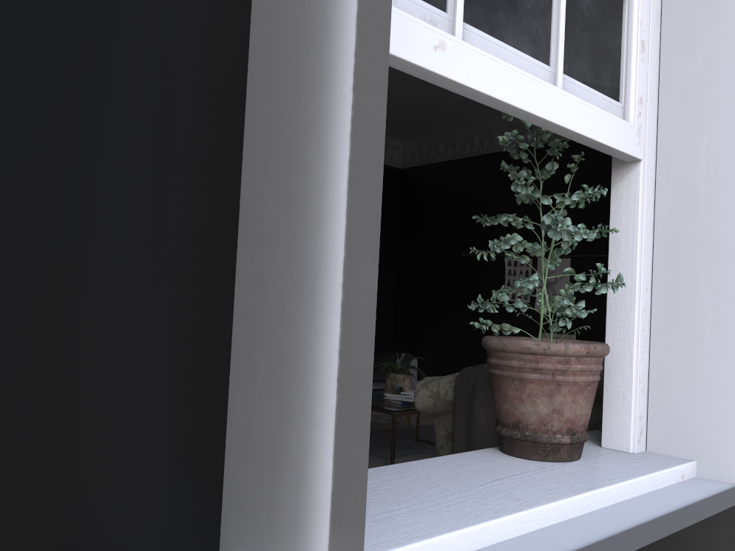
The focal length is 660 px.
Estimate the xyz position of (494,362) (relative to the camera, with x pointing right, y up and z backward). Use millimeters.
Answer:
(373, -256, -1927)

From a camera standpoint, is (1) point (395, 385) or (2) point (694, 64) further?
(1) point (395, 385)

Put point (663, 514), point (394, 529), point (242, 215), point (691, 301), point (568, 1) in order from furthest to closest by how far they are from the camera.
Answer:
point (691, 301) > point (568, 1) > point (663, 514) > point (394, 529) > point (242, 215)

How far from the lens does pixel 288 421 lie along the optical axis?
94cm

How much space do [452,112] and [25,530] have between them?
8.12 metres

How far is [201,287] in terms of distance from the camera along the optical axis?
104cm

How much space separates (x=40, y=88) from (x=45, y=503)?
1.83ft

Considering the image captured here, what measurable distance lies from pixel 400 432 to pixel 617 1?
18.7 ft

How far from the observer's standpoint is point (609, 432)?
2.09 metres

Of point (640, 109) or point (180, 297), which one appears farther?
point (640, 109)

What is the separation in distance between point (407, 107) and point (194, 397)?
7.71 meters

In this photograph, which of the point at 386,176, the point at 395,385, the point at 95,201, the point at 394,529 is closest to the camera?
the point at 95,201

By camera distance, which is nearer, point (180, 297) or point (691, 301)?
point (180, 297)

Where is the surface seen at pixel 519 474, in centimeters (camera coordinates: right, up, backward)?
(39, -52, -169)

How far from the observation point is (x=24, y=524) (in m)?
0.86

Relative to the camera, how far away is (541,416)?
184 cm

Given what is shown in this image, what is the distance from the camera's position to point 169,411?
100 cm

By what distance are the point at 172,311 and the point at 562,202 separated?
140 cm

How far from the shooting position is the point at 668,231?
2.09 meters

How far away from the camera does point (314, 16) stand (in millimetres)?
969

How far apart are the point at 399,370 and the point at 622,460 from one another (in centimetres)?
391

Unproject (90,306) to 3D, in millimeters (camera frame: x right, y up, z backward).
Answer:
(-389, -43, -920)

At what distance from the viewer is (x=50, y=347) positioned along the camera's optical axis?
884mm
